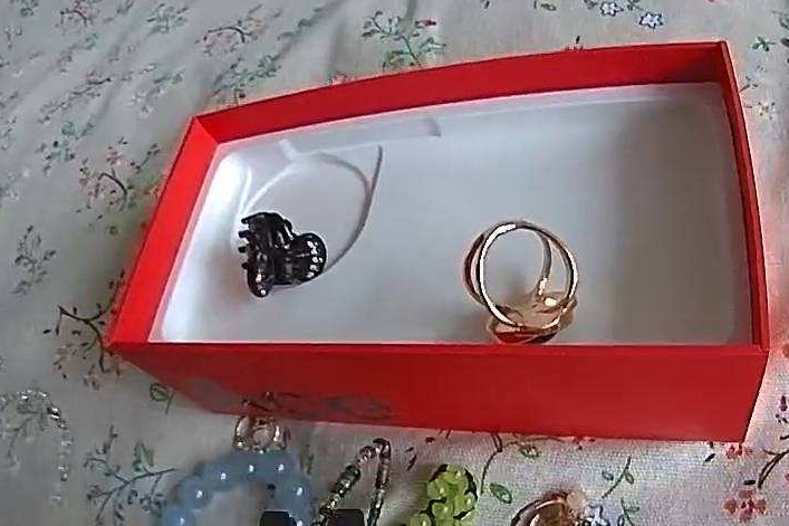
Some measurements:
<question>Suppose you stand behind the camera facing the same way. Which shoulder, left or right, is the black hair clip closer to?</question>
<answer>left</answer>
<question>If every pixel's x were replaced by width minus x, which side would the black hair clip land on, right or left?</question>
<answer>right</answer>
